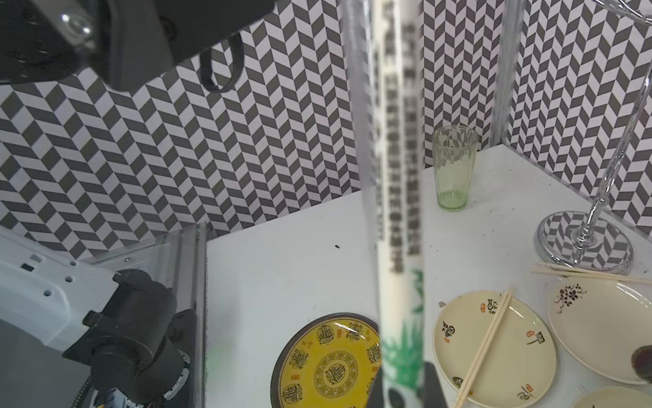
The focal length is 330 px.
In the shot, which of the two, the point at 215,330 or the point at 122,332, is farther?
the point at 215,330

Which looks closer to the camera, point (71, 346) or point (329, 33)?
point (71, 346)

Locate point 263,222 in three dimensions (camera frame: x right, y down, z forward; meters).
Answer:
(-0.116, 0.035, 0.696)

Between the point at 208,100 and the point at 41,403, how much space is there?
1.433 feet

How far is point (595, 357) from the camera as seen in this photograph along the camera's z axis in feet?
1.205

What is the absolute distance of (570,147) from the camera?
587 millimetres

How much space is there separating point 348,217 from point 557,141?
18.36 inches

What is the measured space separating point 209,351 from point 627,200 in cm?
72.5

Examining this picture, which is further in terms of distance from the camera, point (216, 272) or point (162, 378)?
point (216, 272)

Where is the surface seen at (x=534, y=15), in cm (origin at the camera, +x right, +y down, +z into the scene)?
(42.7, -36.1, 59.6)

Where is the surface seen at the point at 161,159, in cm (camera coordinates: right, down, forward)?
(-27.6, -7.3, 63.3)

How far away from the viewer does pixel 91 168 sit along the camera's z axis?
0.616 metres

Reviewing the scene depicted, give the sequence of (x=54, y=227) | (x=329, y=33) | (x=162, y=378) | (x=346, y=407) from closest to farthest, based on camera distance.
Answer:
(x=346, y=407)
(x=162, y=378)
(x=329, y=33)
(x=54, y=227)

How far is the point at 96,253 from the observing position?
2.280ft

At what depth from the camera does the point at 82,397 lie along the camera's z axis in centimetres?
47.8

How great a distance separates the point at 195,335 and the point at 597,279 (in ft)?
1.970

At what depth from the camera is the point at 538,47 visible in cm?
60.6

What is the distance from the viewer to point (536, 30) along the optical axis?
599 mm

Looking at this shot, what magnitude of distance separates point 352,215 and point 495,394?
0.386 metres

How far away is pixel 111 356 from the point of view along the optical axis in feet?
1.254

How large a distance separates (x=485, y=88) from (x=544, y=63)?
0.137m

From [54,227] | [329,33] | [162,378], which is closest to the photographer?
[162,378]

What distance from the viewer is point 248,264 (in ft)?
1.997
